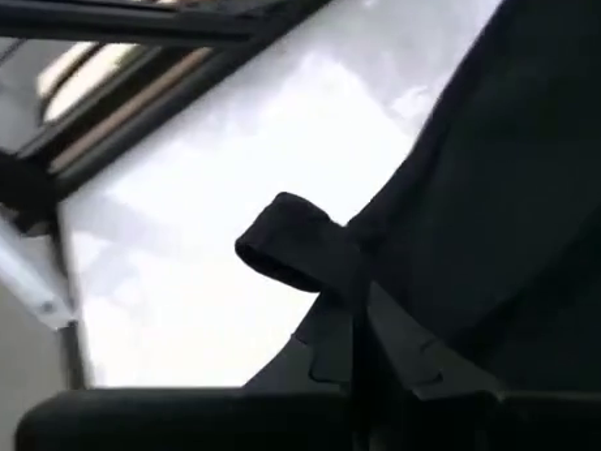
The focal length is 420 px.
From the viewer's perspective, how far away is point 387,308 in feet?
0.284

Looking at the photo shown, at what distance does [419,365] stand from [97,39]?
28.4 cm

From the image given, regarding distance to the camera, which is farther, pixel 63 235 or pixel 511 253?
pixel 63 235

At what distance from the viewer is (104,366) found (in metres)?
0.292

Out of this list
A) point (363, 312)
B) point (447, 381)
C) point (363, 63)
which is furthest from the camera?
point (363, 63)

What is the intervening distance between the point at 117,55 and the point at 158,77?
1.98 inches

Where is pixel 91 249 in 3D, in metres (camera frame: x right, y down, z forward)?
(-0.164, 0.019, 0.335)

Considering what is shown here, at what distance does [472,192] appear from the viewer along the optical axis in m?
0.203

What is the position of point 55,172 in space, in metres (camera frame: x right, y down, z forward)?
(-0.208, -0.045, 0.362)

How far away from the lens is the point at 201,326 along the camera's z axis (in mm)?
269

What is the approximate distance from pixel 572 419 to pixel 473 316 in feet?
0.552

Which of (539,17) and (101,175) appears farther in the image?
(101,175)

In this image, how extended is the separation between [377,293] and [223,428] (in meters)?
0.064

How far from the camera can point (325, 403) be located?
3.5 centimetres

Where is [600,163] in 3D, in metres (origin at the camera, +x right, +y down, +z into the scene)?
(0.141, -0.029, 0.194)

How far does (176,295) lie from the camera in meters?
0.286

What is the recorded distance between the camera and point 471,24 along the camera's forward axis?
25.6cm

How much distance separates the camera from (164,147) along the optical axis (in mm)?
337

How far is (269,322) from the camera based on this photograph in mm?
250

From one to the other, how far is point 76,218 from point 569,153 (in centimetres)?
35.3

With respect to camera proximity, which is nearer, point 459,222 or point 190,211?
point 459,222

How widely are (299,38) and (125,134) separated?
0.518 ft

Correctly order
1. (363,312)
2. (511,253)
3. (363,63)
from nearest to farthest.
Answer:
(363,312) → (511,253) → (363,63)
